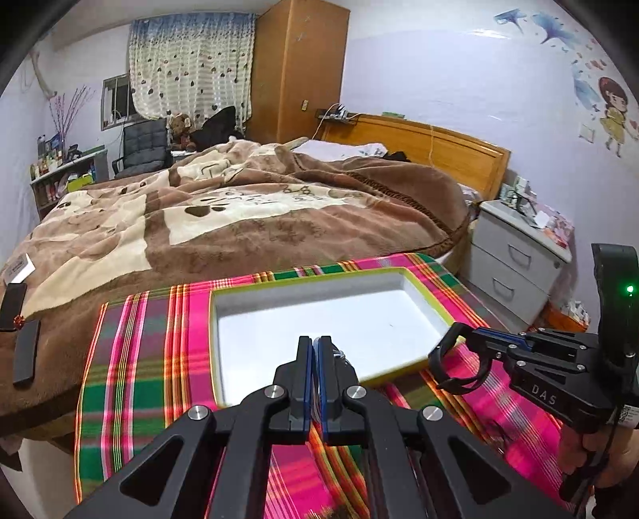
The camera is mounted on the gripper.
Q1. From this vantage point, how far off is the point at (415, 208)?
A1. 80.3 cm

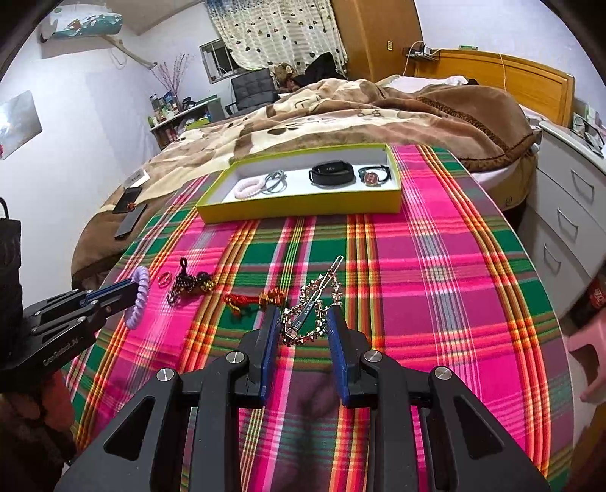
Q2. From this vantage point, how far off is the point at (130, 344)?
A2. 19.6 cm

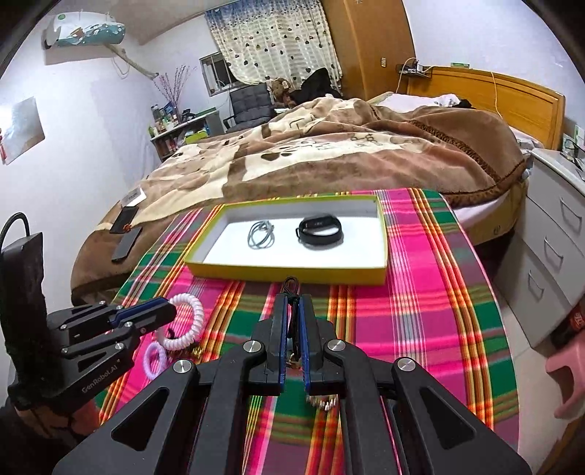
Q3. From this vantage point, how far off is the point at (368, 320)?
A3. 21.8 cm

